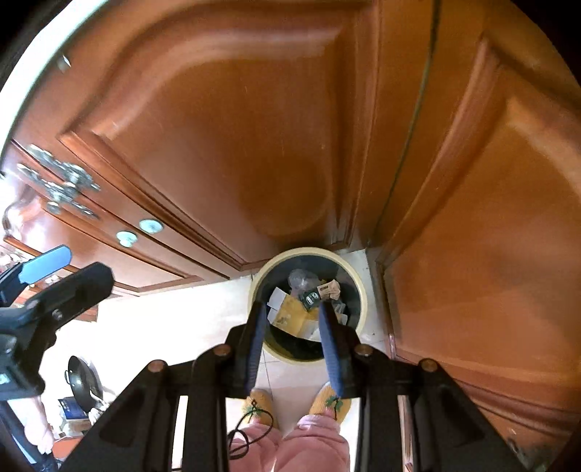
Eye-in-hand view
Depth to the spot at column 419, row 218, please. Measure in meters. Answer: I'd estimate 0.258 m.
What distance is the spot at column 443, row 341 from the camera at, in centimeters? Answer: Somewhere near 22.3 cm.
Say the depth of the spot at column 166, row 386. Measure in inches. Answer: The depth is 2.4 in.
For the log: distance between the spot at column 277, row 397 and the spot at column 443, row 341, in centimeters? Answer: About 49.8 cm, straight-line.
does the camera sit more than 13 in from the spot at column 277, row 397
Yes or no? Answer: Yes
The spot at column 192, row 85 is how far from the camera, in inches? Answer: 5.0 in.
